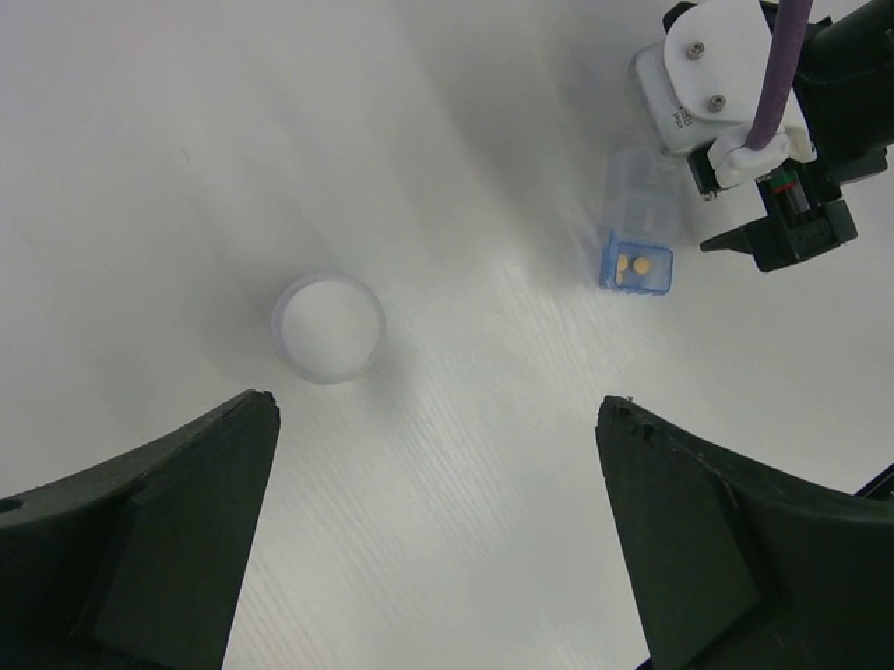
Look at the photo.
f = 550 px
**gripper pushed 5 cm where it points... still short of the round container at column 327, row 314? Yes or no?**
Yes.

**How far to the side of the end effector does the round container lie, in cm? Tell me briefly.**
For the round container: 4.4 cm left.

